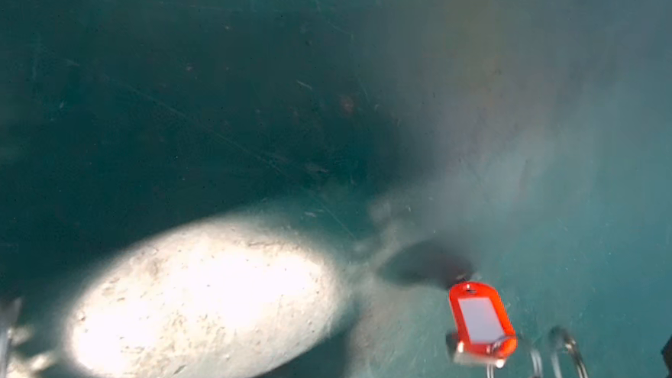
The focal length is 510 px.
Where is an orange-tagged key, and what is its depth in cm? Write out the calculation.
Location: (485, 341)
Edges: (455, 323), (511, 324)
Span in pixels = √((511 − 455)² + (324 − 323)²) = 56 px
Real span ≈ 2.6 cm
Depth = focal length × real span ÷ span in pixels = 510 × 2.6 ÷ 56 = 23.7 cm
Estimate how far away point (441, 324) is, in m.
0.232
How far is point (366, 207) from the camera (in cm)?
19.6
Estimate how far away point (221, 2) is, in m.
0.152
